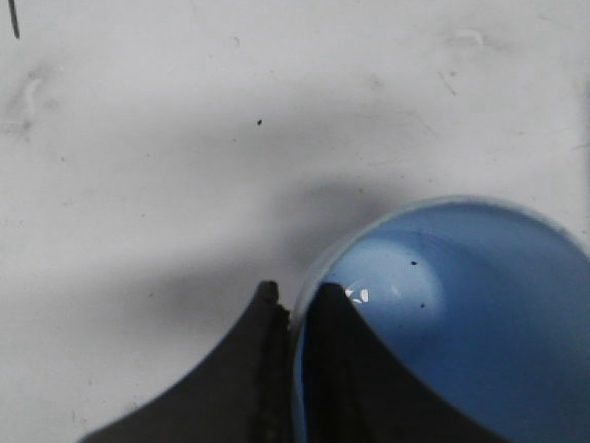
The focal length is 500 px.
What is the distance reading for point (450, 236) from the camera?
0.562ft

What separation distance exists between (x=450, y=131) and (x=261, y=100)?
0.256 feet

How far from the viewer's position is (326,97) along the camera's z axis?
199 mm

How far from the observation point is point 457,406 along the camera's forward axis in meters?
0.166

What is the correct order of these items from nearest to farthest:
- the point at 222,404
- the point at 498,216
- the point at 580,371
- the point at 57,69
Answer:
the point at 222,404 < the point at 580,371 < the point at 498,216 < the point at 57,69

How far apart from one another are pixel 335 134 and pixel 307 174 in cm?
2.0

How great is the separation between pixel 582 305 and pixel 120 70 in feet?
0.580

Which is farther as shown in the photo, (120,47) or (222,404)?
(120,47)

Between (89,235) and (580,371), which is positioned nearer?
(580,371)

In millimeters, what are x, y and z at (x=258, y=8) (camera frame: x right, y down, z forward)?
(-14, -83, 195)

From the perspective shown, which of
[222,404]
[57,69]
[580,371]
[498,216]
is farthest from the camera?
[57,69]

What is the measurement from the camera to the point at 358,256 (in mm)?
192

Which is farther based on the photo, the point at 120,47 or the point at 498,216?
the point at 120,47

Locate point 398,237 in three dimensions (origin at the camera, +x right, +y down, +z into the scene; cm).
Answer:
(3.8, 0.6, 18.5)

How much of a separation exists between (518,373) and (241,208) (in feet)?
0.369

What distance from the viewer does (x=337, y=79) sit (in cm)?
19.9

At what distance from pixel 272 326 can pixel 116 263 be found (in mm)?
115

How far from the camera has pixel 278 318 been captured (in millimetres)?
107

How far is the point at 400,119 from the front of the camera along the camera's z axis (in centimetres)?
20.3

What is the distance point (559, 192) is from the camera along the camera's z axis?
210 mm

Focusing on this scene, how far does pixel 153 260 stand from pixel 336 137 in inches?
3.42

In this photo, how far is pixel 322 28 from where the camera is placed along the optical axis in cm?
19.7

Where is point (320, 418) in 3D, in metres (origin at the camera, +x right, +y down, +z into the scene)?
(0.005, 0.036, 0.093)
